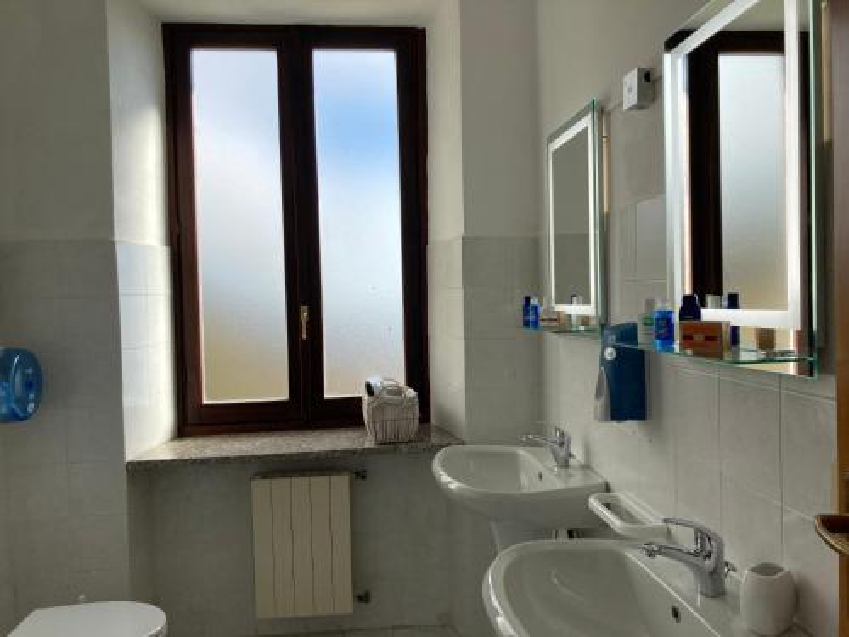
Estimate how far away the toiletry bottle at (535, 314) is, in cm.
233.9
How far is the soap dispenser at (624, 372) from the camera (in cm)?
175.6
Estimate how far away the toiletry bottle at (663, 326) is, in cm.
139.5
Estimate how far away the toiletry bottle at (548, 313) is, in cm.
224.4
